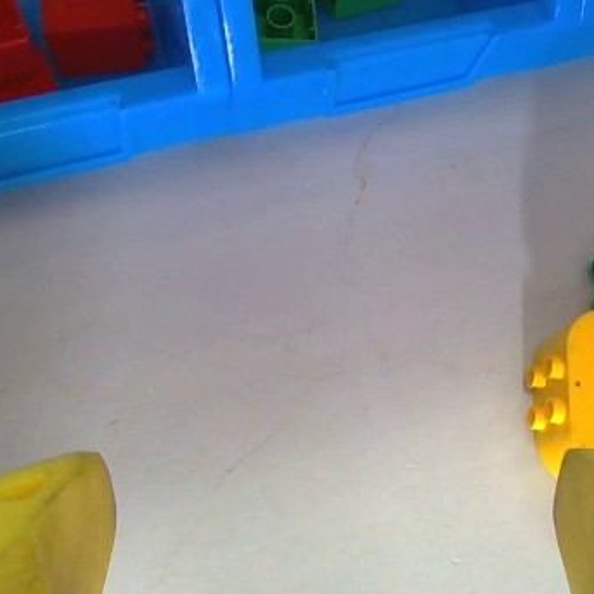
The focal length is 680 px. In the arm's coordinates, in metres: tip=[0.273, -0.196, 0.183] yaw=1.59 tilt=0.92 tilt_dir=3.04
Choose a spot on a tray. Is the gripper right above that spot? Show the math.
Tray: pixel (340, 80)
Where the gripper would land: (261, 537)
Offset right in the image ≈ 0.023 m
Offset up in the image ≈ 0.166 m
Image right, in the arm's axes = (cos(yaw), sin(yaw)) = (cos(1.59), sin(1.59)) = (-0.019, 1.000)
Image up, in the arm's axes = (-sin(yaw), cos(yaw)) = (-1.000, -0.019)
Move = offset right × image right + offset up × image up = 0.023 × (-0.019, 1.000) + 0.166 × (-1.000, -0.019) = (-0.166, 0.020) m
Goal = tip + move = (0.273, -0.196) + (-0.166, 0.020) = (0.107, -0.176) m
Length of the move = √((-0.166)² + 0.020²) = 0.167 m
Lined up (within 0.02 m)? 0.167 ≥ 0.02, so no
